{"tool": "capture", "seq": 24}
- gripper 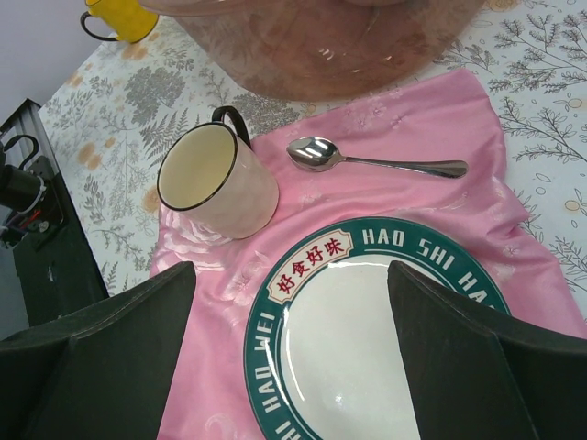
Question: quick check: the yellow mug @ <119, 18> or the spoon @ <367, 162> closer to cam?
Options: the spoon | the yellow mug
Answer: the spoon

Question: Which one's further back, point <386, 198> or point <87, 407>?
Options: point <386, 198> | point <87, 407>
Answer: point <386, 198>

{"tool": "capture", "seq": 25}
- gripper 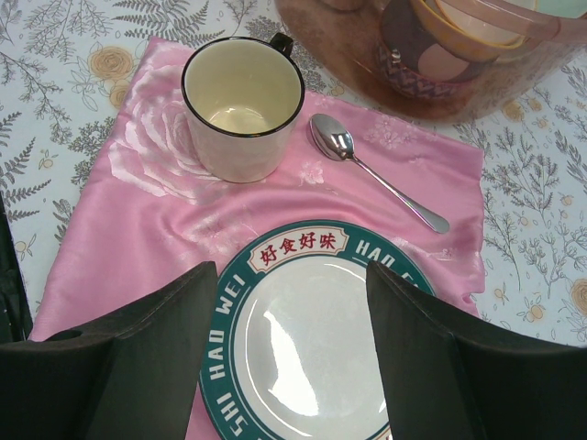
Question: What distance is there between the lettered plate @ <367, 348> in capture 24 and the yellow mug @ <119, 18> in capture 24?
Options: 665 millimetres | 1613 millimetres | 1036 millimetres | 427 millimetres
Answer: 665 millimetres

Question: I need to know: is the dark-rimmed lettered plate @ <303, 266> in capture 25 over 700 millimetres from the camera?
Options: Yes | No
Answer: No

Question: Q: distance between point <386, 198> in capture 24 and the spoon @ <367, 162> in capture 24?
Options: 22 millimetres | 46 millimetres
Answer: 46 millimetres

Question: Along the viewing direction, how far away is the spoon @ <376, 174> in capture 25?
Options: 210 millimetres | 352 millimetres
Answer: 352 millimetres

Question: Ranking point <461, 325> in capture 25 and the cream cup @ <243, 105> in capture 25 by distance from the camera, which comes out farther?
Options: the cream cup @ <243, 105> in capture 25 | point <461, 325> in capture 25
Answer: the cream cup @ <243, 105> in capture 25

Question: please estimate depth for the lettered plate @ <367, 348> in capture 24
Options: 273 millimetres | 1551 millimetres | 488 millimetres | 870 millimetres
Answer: 273 millimetres

